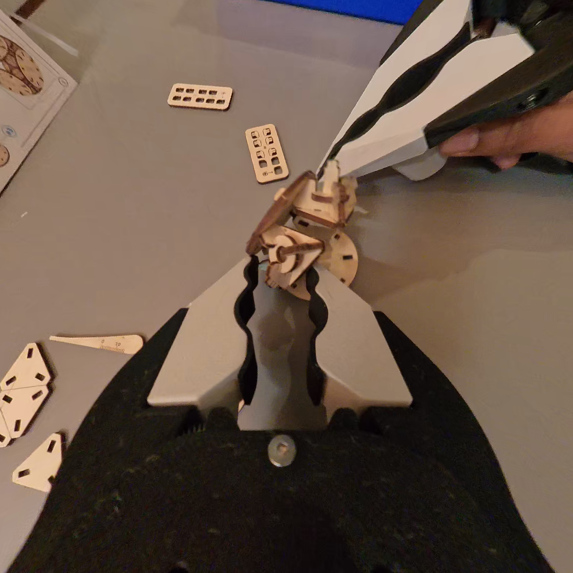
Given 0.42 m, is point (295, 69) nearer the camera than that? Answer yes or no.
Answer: Yes.
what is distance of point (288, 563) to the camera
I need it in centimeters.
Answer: Around 3.7 cm.
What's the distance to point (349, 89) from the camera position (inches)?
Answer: Around 8.3 in.
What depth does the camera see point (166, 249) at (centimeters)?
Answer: Around 17.1 cm.
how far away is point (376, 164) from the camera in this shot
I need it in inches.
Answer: Around 5.4 in.
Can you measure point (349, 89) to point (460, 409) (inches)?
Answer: Around 9.9 in.
